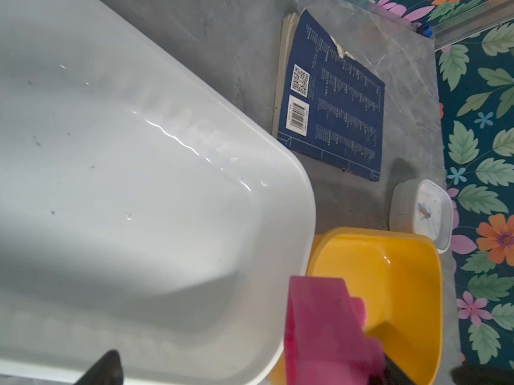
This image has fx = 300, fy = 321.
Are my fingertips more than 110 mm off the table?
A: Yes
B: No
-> A
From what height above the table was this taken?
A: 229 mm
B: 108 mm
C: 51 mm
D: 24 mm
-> A
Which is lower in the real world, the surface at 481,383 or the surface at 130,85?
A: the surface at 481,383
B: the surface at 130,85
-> B
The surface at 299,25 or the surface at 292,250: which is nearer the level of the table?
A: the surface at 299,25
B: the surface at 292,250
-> A
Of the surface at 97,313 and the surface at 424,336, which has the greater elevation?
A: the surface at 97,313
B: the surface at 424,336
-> B
